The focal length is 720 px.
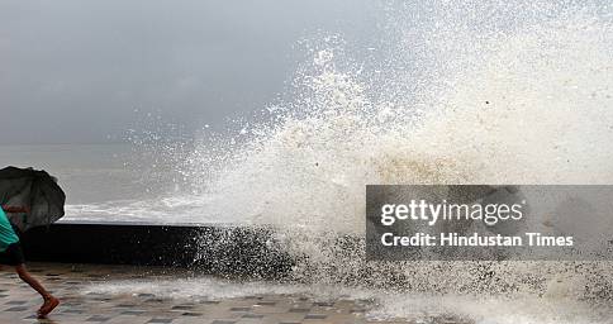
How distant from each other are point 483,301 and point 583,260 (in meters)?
1.04

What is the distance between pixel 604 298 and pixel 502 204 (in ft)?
4.35

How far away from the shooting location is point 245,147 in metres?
9.72

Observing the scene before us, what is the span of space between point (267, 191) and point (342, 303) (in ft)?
8.36

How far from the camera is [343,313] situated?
6.36m

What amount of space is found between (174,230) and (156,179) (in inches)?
1881

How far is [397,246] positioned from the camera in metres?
7.55

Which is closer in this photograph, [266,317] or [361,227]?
[266,317]

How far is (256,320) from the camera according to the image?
610cm

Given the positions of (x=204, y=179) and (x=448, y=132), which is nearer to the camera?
(x=448, y=132)

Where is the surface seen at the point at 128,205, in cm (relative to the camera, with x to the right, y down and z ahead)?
(-743, 182, 3003)

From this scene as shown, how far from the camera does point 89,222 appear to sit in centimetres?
916

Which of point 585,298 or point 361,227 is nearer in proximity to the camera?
point 585,298

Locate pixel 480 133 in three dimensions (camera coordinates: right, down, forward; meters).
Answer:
(1.95, -0.32, 8.10)

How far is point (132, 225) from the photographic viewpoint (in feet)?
28.8

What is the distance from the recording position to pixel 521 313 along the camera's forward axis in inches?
237

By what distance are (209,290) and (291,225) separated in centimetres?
131

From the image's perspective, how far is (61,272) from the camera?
8529mm

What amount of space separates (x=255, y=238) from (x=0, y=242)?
2.96 meters

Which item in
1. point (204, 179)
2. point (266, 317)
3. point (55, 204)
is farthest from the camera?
point (204, 179)

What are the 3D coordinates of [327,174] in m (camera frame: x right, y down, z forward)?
(0.25, 0.14, 8.65)

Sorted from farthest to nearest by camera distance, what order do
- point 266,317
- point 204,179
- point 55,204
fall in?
point 204,179, point 55,204, point 266,317

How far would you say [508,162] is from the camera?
771 cm
